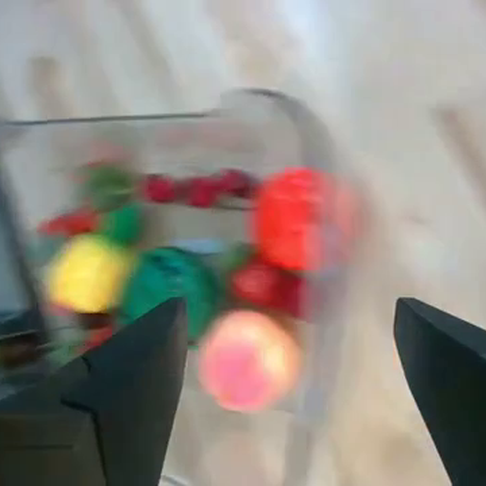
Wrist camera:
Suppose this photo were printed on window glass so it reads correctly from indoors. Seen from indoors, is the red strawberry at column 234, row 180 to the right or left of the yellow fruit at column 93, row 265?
right
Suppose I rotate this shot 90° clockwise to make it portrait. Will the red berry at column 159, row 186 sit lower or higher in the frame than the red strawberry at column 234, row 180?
higher
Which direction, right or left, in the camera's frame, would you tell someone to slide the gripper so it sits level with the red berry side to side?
left
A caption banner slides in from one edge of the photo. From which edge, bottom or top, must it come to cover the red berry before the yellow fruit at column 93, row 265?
top
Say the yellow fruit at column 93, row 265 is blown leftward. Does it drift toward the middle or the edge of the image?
the edge
